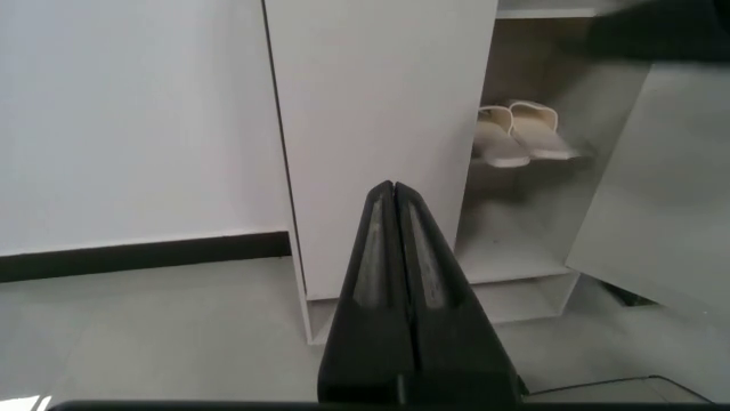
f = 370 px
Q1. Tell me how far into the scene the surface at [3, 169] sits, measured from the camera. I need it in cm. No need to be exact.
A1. 66

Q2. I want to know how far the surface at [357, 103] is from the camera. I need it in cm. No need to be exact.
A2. 43

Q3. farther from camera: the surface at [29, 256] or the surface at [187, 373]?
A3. surface at [29, 256]

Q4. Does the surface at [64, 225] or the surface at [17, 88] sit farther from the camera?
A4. surface at [64, 225]

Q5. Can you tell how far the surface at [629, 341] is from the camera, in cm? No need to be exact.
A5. 70

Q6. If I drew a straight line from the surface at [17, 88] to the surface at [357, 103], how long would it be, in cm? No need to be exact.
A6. 58

